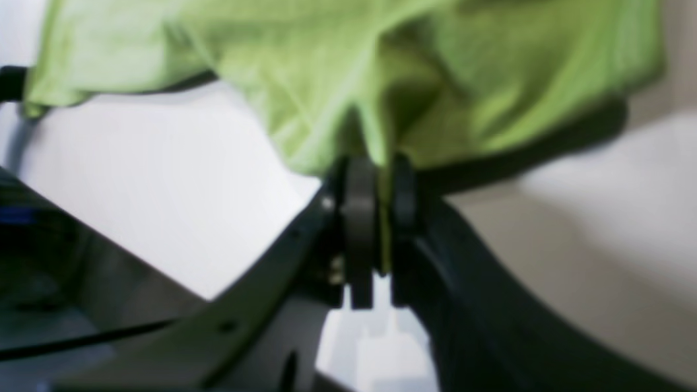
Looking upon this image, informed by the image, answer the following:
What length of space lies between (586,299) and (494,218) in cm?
3.6

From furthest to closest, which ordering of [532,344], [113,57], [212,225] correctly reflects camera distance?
[113,57]
[212,225]
[532,344]

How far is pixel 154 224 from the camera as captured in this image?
0.253 meters

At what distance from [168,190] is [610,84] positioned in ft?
0.797

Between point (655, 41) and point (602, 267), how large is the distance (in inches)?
2.61

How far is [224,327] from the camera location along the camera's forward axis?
6.0 centimetres

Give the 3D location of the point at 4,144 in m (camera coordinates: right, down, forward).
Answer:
(-0.450, -0.067, 0.506)

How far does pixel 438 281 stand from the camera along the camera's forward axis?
0.072 metres

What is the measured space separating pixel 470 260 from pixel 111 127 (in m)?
0.327

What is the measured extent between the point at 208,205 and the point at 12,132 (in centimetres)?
44.6

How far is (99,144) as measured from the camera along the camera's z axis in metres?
0.320

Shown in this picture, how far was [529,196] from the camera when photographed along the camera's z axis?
114 mm

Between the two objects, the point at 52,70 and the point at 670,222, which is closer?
the point at 670,222

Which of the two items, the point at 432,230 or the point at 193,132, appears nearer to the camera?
the point at 432,230

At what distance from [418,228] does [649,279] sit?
0.228ft

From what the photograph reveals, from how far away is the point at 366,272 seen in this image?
93 millimetres

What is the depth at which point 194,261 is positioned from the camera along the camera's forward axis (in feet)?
0.731

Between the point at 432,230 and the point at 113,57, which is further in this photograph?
the point at 113,57

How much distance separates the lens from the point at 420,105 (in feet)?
0.394

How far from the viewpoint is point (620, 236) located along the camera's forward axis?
0.098m

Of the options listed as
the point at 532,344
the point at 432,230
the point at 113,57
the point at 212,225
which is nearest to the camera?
the point at 532,344

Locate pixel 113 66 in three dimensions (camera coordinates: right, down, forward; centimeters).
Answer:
(-18.5, -10.3, 30.2)

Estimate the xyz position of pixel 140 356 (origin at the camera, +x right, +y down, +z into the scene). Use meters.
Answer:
(-0.030, 0.023, 0.054)
